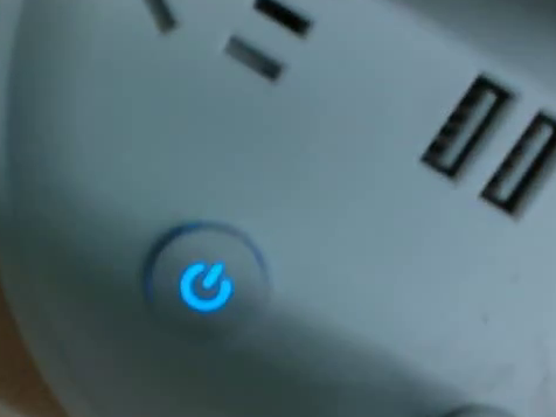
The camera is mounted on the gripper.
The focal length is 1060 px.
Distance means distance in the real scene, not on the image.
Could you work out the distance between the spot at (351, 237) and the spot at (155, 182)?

Around 2.6 cm.

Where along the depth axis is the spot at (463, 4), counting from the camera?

Around 13.5 cm.

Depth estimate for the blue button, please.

Around 13.9 cm.

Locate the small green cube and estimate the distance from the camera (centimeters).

No small green cube visible.

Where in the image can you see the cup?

Not in the image.

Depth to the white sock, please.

No white sock in this image.

